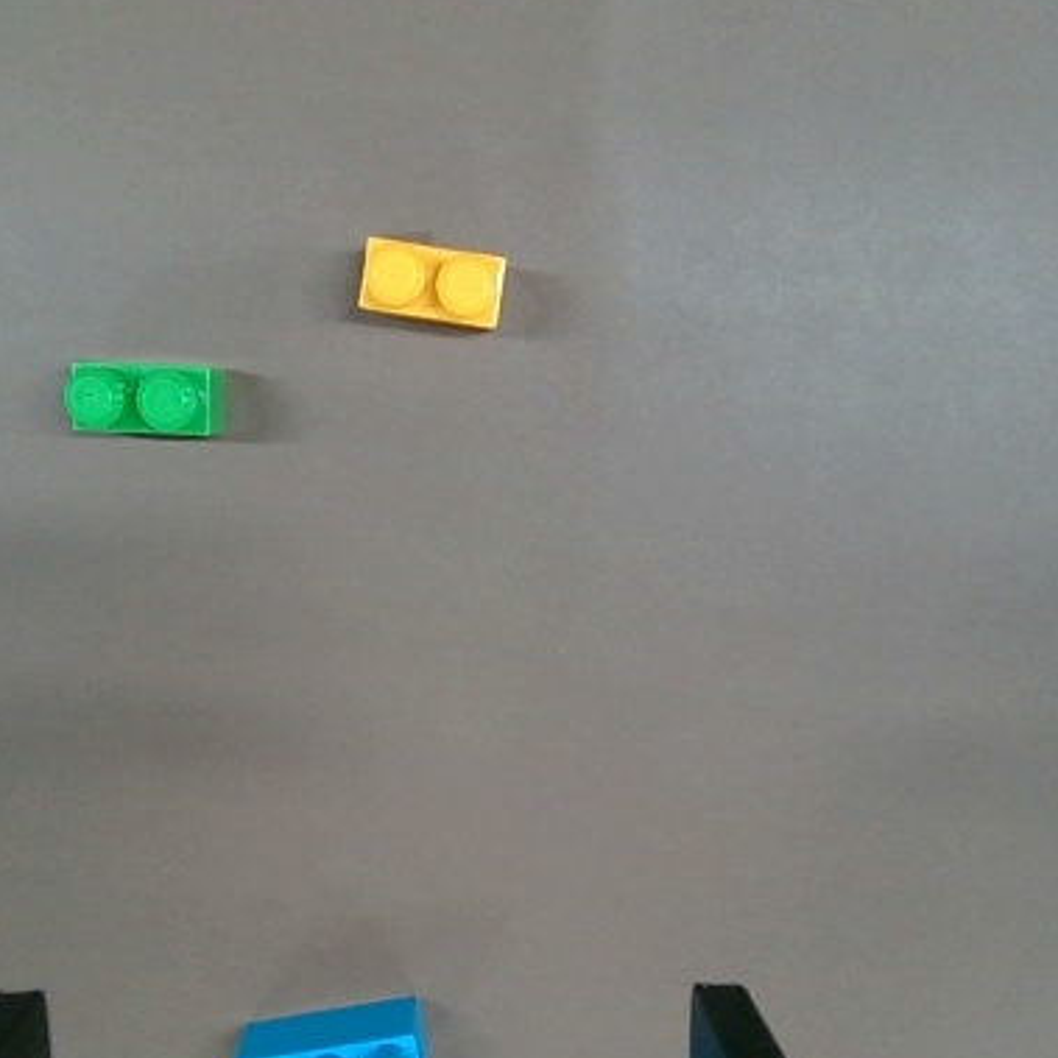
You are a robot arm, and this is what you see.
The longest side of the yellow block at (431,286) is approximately 6.2 cm.
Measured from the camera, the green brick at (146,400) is 47.5 cm away.
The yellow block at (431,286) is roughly 3.3 cm across.
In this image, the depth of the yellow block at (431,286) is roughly 47.6 cm.
